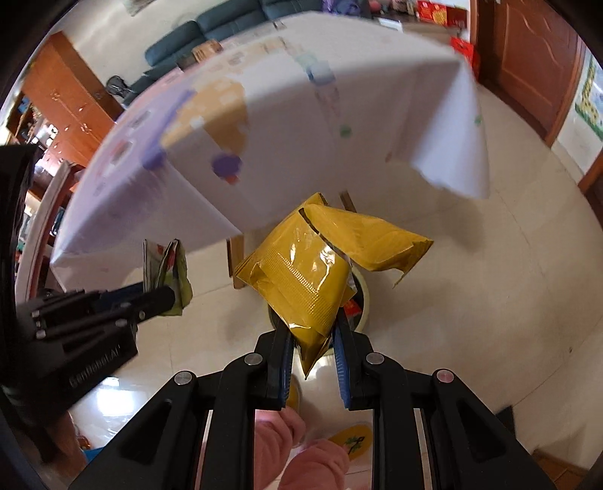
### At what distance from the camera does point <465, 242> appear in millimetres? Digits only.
669

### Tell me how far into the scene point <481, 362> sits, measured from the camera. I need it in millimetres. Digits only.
525

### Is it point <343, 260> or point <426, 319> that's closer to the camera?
point <343, 260>

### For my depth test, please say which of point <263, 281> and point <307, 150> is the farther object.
point <307, 150>

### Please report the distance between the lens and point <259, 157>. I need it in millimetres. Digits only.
198

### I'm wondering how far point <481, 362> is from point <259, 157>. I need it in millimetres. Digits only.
779

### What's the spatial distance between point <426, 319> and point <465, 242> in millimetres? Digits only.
302

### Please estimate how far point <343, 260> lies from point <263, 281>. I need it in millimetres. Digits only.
40

